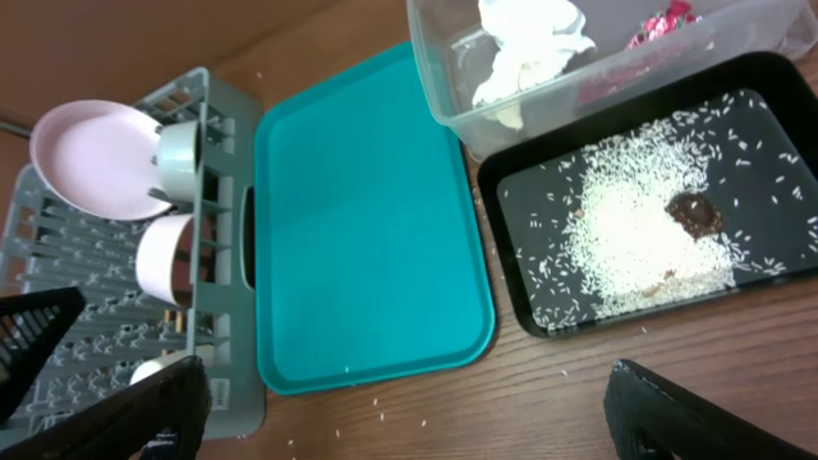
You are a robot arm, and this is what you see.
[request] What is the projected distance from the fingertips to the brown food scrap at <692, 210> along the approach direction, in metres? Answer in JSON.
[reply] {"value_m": 0.248}
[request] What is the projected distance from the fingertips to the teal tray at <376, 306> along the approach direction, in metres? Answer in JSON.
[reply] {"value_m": 0.324}
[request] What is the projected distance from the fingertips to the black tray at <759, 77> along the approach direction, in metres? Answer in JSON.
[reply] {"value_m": 0.312}
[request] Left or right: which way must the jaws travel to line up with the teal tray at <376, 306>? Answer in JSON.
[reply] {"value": "left"}
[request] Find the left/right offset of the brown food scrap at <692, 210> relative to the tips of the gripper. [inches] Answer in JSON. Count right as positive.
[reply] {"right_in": 9.3}
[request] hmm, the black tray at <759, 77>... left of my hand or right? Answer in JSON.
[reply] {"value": "right"}
